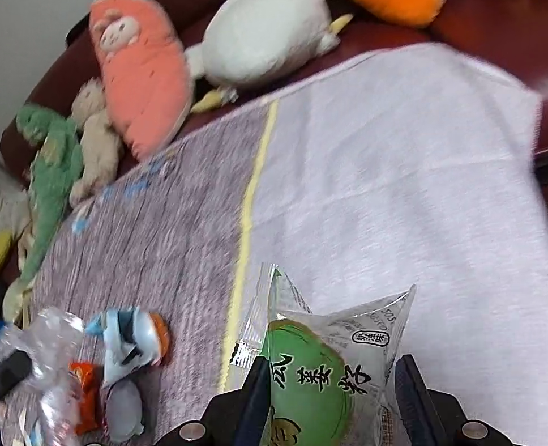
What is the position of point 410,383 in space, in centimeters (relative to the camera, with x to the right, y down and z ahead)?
(3.9, 4.6, 8.7)

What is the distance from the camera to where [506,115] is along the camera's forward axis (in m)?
0.37

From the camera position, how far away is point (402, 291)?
0.23 m

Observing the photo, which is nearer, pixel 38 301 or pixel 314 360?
pixel 314 360

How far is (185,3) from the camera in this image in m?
0.85

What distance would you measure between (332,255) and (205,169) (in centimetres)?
27.3

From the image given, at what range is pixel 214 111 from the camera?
0.73m

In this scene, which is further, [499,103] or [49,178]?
[49,178]

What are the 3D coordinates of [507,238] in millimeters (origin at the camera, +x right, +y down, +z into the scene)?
(160, 6, 202)

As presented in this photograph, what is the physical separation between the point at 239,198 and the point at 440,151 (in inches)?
8.61

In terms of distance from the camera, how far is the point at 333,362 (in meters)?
0.11

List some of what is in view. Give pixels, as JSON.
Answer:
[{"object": "clear snack packet", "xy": [334, 395]}]

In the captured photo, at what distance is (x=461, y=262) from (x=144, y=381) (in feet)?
1.04

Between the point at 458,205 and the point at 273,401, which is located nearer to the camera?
the point at 273,401

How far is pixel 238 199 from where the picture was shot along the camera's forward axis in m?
0.39

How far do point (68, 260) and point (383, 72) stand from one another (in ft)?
2.24

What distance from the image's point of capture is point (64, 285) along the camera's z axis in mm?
594

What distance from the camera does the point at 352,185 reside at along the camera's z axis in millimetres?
309
